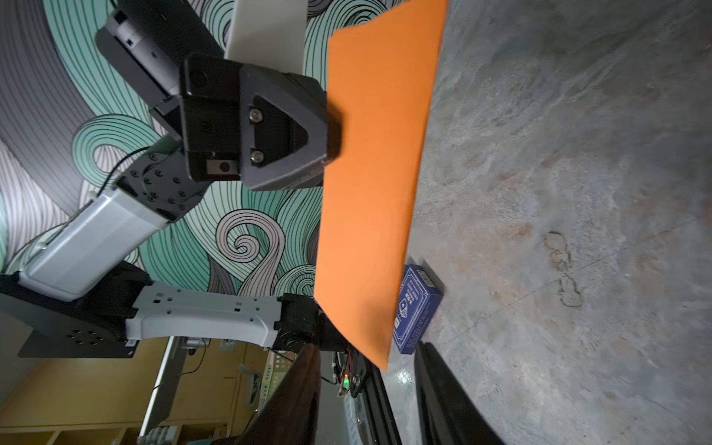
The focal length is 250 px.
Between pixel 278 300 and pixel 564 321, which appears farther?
pixel 278 300

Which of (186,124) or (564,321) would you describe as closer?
(186,124)

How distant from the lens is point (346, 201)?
0.363 ft

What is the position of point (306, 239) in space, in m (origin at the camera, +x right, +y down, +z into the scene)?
(-0.164, 0.054, 0.739)

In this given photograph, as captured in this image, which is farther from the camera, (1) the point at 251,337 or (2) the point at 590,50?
(1) the point at 251,337

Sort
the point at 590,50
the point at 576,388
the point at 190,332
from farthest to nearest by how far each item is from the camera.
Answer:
the point at 190,332
the point at 590,50
the point at 576,388

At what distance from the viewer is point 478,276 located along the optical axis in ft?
0.829

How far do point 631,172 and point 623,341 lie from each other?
9.9 centimetres

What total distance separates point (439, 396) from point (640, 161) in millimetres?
197

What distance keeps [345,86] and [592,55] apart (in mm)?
223

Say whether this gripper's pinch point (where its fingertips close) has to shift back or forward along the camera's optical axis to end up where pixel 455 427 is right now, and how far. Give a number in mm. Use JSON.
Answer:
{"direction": "back", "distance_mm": 35}

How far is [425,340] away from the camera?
30.3cm

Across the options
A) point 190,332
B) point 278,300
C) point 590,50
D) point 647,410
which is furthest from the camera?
point 278,300

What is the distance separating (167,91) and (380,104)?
0.202 meters

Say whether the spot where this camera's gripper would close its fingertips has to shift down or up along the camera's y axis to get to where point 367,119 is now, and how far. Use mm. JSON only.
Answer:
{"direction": "up", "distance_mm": 87}

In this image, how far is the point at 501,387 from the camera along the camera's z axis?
20.8 centimetres

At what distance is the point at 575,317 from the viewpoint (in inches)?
6.78

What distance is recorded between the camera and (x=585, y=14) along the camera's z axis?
208 millimetres

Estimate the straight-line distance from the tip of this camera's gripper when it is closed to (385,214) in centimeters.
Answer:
5.3

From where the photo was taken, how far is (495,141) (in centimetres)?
26.6

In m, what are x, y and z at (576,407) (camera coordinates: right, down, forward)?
(0.139, 0.114, 0.163)

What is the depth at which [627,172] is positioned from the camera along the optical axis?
6.43 inches

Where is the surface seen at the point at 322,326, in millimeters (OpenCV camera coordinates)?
(-75, 187, 469)

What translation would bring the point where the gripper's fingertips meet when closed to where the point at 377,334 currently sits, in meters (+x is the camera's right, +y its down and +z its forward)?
(0.006, -0.005, 0.011)

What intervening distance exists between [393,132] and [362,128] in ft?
0.050

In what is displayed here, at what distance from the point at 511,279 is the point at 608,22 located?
7.96 inches

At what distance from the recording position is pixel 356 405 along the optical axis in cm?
42.3
